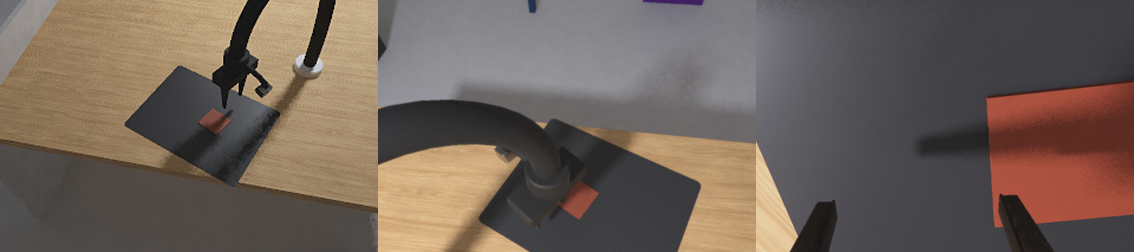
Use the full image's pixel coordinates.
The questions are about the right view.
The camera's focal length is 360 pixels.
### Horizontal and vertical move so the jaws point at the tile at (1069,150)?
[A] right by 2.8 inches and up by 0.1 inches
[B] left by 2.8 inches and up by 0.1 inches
A

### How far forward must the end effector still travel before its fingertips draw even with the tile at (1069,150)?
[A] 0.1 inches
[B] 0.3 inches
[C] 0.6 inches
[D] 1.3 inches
D

